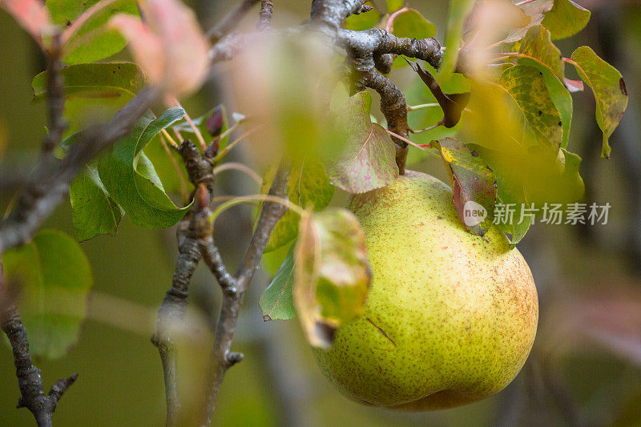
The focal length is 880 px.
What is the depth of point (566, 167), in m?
0.405
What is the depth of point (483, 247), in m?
0.388
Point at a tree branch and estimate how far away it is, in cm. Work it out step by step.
Pixel: (237, 292)
Edges: (201, 424), (283, 164)
Apparent size = √((283 - 201)² + (424 - 164)²) = 273 px
Real size ≈ 9.5 cm
Depth = focal length · real size / apparent size = 880 · 9.5 / 273 = 30.6 cm
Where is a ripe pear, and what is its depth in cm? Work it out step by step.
Pixel: (432, 304)
Edges: (430, 408), (433, 178)
Apparent size = √((433 - 430)² + (408 - 178)²) = 230 px
Real size ≈ 10.0 cm
Depth = focal length · real size / apparent size = 880 · 10.0 / 230 = 38.3 cm
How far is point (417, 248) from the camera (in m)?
0.378
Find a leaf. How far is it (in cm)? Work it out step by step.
Pixel: (330, 274)
Edges: (324, 348), (335, 208)
Apparent size = √((335 - 324)² + (348 - 208)²) = 140 px
Real size ≈ 4.3 cm
Depth = focal length · real size / apparent size = 880 · 4.3 / 140 = 27.0 cm
